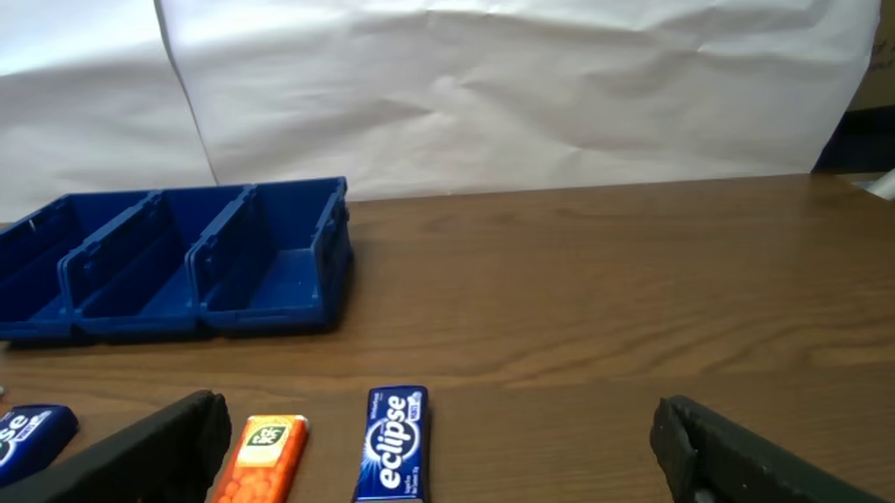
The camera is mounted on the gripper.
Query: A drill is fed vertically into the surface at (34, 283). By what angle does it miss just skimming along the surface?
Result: ~2 degrees.
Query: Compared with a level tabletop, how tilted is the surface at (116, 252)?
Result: ~89 degrees.
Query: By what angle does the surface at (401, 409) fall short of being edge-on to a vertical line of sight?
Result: ~87 degrees.
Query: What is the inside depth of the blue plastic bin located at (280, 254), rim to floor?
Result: ~7.5 centimeters.
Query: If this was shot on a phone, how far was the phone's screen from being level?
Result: ~60 degrees.
